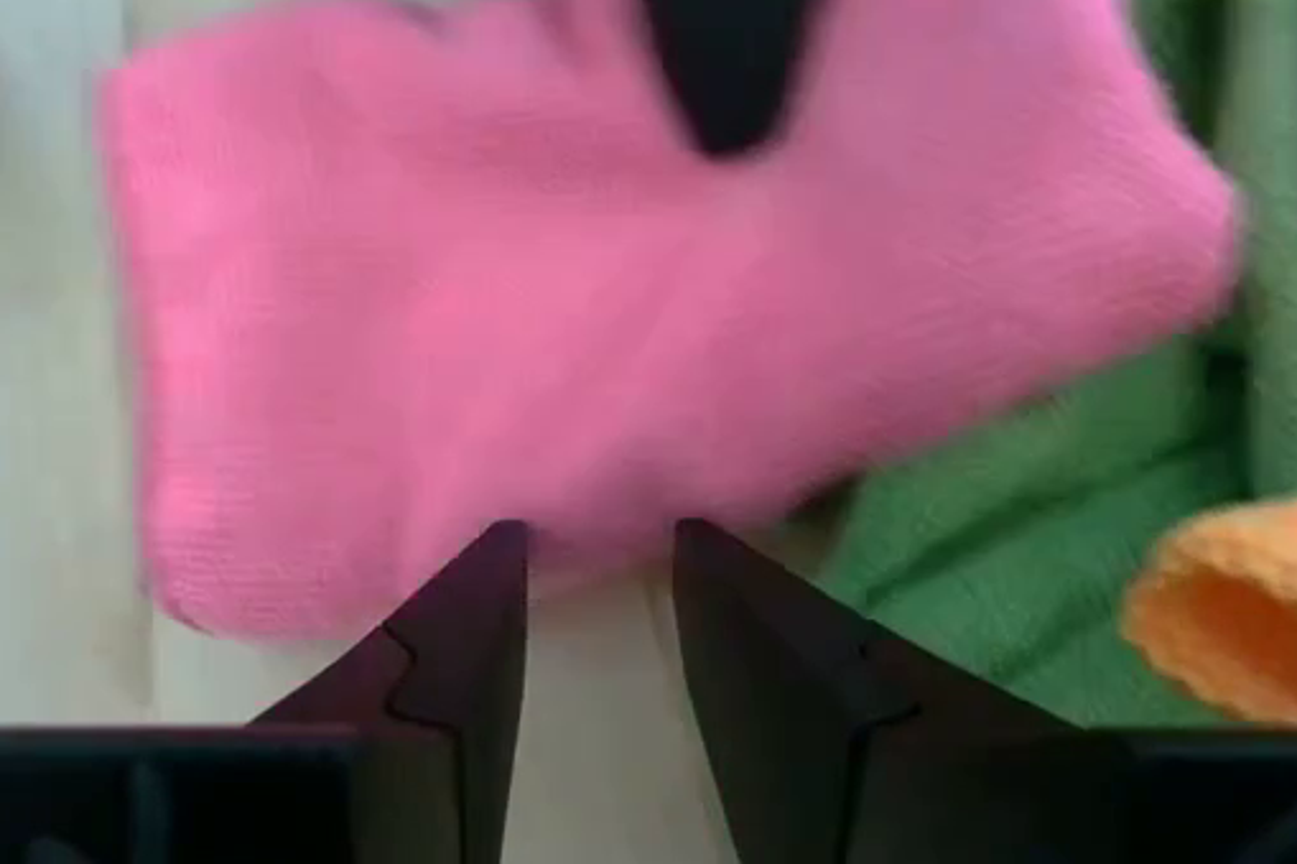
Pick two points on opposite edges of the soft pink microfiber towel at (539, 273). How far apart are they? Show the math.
True size: about 15.3 cm
Endpoints: (140, 349), (1199, 150)
Size in pixels = sqrt((1199 - 140)^2 + (349 - 150)^2) = 1078 px
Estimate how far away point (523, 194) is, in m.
0.134
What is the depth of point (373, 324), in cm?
13.9
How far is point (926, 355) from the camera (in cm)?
10.1
